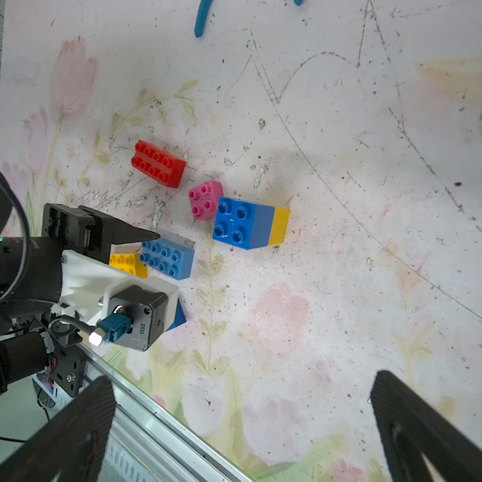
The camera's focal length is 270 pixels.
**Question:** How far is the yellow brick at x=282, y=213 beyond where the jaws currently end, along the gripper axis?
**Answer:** 16.0 cm.

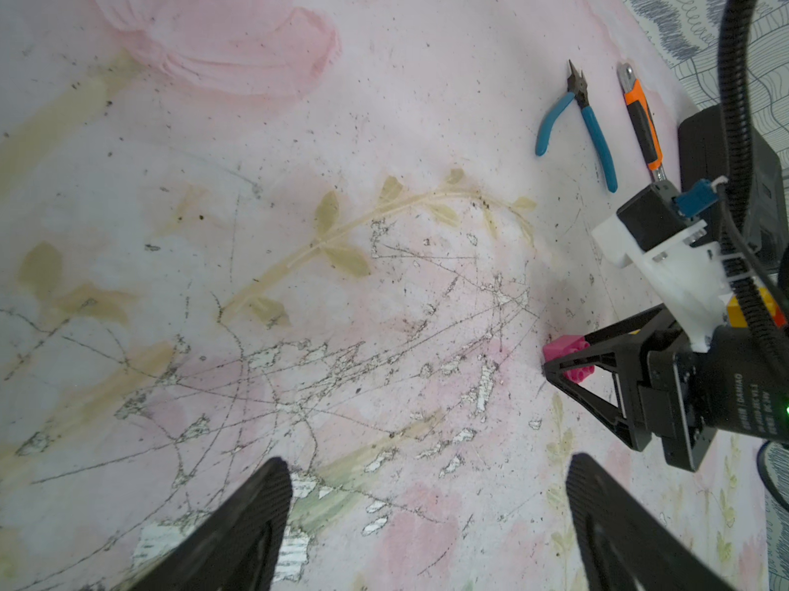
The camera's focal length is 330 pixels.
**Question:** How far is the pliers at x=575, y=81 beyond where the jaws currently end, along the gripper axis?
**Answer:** 31.9 cm.

